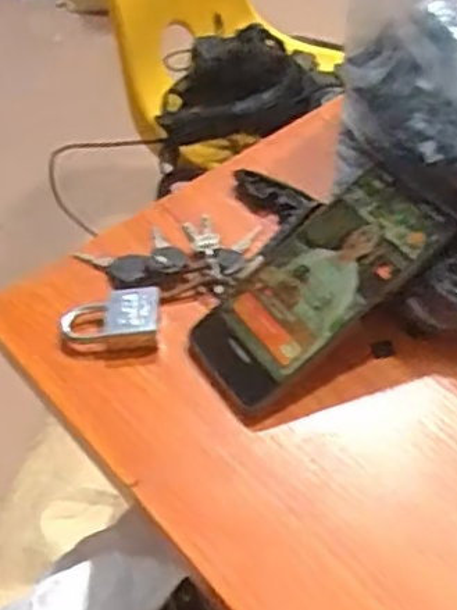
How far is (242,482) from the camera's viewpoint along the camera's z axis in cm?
45.2

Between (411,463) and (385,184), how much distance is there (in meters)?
0.173

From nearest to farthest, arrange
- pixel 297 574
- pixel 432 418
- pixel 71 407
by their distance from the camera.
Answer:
pixel 297 574 → pixel 432 418 → pixel 71 407

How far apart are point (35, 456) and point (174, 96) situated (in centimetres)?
52.8

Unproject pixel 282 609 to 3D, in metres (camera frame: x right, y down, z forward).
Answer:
(0.027, 0.149, 0.404)

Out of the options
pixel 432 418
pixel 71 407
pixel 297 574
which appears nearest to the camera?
pixel 297 574

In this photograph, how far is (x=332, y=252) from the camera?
49.6cm

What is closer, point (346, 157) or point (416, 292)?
point (416, 292)

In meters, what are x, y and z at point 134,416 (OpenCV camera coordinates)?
(-0.055, 0.066, 0.498)

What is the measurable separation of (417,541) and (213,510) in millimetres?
109

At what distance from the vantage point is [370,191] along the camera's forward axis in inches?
19.72

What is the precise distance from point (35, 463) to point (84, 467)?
0.319 ft

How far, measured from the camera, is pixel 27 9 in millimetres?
2151

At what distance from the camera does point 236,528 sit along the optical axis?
432 millimetres

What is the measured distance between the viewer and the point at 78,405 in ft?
1.660

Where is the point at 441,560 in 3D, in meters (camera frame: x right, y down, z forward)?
(0.109, 0.131, 0.410)

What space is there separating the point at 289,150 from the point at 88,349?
234 millimetres

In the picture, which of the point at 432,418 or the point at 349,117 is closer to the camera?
the point at 432,418

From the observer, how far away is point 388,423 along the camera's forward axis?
1.522 feet

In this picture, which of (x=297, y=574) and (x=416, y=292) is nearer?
(x=297, y=574)

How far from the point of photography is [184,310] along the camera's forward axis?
541 millimetres

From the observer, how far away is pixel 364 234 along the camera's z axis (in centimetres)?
48.9

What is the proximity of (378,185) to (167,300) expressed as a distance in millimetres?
158
